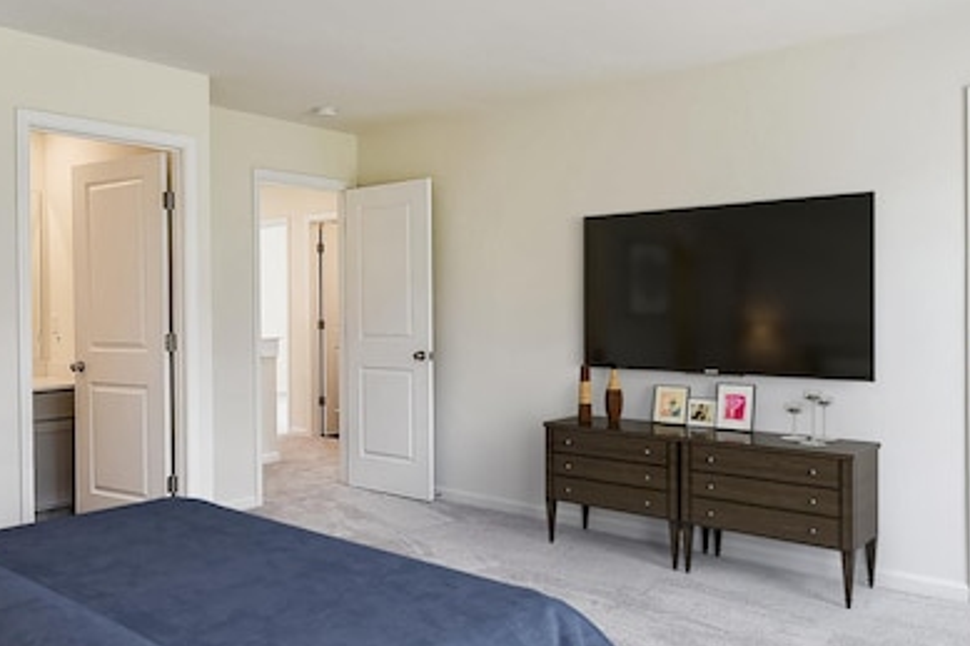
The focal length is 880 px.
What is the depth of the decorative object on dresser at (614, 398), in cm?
458.6
